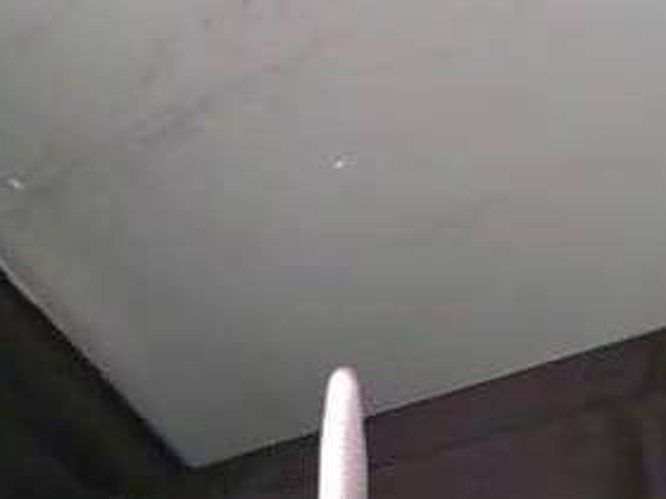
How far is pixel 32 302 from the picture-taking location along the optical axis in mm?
995

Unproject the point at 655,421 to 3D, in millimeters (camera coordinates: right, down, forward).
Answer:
(133, 71, 400)

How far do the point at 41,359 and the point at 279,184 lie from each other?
1.167 ft

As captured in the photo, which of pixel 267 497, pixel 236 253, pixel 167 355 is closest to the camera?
pixel 267 497

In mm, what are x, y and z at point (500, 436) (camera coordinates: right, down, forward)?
(78, 87, 449)

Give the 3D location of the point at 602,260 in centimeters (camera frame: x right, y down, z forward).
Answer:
(22.1, 0.8, 78.6)

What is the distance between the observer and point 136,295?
0.973 meters

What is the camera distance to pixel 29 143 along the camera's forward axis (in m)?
0.892

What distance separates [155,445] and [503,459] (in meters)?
0.697

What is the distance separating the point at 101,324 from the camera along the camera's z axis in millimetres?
1016

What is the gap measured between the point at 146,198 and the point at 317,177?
0.594 ft

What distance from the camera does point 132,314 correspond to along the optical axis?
0.991 meters

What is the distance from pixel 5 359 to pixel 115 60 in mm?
371

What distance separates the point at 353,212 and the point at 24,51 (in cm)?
33.2

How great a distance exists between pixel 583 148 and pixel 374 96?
0.168m

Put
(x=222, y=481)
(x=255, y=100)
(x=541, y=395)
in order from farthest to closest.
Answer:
(x=255, y=100) > (x=222, y=481) > (x=541, y=395)

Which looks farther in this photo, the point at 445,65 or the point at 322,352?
the point at 322,352

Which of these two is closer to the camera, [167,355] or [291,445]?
[291,445]

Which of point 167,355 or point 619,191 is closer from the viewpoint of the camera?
point 619,191

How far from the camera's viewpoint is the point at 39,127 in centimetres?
87.6

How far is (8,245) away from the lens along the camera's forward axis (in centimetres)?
98.7

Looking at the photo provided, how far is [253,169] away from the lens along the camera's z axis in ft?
2.733

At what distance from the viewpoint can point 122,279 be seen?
965 millimetres
